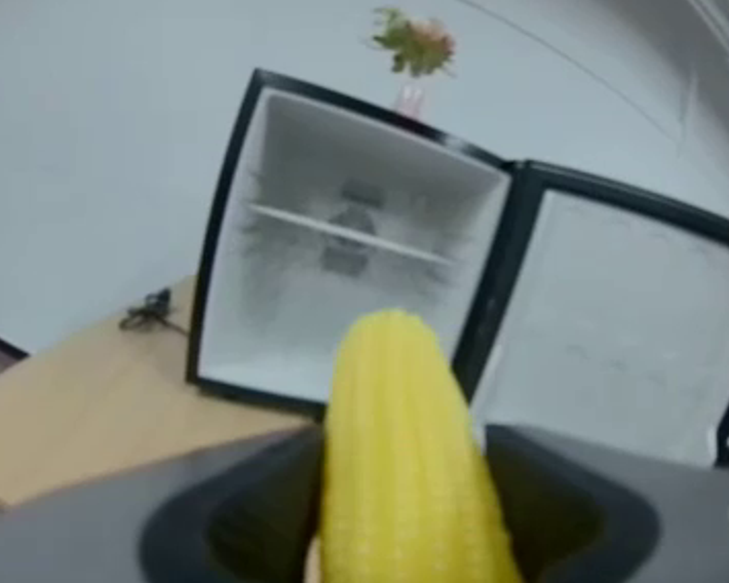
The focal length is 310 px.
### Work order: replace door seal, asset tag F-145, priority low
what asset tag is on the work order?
F-145

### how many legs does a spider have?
Eight legs

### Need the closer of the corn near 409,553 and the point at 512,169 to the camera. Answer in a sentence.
Between the corn near 409,553 and the point at 512,169, the one more in the foreground is the corn near 409,553.

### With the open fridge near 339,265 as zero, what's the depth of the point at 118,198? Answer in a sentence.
The point at 118,198 is more remote from the camera than the open fridge near 339,265 by 37.2 cm.

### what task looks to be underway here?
It looks like the gripper is putting the item it holds into the open appliance, or has just taken it out.

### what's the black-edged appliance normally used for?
It's normally used to keep food and drinks cold.

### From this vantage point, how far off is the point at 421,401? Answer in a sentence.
The point at 421,401 has a depth from the camera of 10.7 cm.

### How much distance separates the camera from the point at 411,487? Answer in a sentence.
From where the picture was taken, the point at 411,487 is about 9.3 cm away.

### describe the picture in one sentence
A gripper holds a yellow ear of corn in front of a small, empty fridge with its door open, with a vase of flowers on top.

